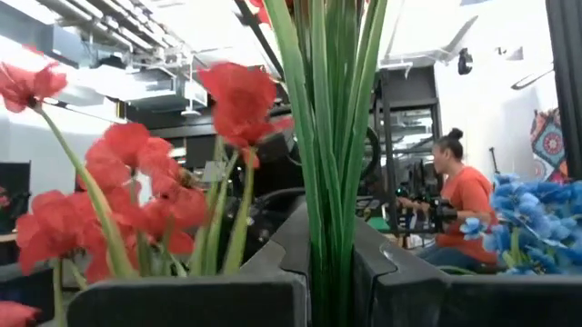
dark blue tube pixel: Dark blue tube not found.
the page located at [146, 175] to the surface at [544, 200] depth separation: No page in view.
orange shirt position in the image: [464, 204]
